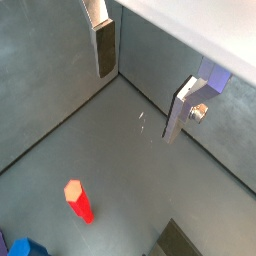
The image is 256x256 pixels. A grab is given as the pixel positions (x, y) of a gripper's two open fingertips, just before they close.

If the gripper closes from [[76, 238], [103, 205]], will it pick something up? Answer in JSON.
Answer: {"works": false, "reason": "slips"}

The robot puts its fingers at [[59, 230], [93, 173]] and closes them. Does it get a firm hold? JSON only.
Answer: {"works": true}

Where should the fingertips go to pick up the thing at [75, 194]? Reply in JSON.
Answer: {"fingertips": [[64, 216], [92, 187]]}

